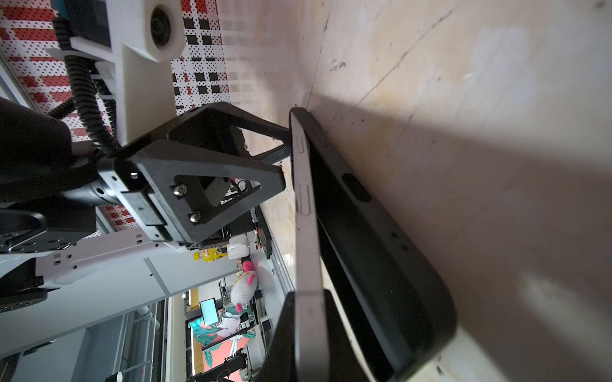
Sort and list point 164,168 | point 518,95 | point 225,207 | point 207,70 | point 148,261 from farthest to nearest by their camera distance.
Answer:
point 148,261 → point 207,70 → point 225,207 → point 164,168 → point 518,95

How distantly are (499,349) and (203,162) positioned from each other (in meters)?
0.15

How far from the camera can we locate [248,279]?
0.80 metres

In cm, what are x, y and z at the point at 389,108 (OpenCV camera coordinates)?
(3.1, -2.9, 8.5)

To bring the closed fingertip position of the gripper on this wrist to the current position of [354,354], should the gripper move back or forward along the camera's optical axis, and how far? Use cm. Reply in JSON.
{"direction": "back", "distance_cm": 3.3}

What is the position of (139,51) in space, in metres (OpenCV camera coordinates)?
(-0.091, -0.068, 0.114)

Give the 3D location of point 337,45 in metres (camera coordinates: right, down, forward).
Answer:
(0.014, -0.066, 0.107)

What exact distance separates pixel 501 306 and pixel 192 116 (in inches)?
7.62

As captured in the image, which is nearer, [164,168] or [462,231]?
[462,231]

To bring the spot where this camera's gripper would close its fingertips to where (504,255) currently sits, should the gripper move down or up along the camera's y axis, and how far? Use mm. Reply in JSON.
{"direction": "up", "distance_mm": 32}

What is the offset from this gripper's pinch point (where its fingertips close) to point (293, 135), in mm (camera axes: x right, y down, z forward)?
(-9, -79, 34)

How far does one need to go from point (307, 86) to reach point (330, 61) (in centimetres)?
3.5

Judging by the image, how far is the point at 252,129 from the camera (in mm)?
179

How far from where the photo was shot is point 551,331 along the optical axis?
0.180 ft

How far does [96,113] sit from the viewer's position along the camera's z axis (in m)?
0.12

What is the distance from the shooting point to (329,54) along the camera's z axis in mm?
115

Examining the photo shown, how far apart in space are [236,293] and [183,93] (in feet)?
2.10

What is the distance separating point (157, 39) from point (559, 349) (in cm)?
20.4

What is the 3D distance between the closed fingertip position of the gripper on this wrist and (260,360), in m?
1.06

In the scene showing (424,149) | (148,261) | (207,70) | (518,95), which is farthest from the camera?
(148,261)

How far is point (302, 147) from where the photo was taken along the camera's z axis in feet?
0.37

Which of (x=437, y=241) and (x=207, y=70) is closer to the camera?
(x=437, y=241)

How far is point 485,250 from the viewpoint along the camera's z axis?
2.53 inches

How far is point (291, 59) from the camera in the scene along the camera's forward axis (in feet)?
0.54

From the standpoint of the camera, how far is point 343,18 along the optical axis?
0.10 meters

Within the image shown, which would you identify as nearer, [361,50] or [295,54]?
[361,50]
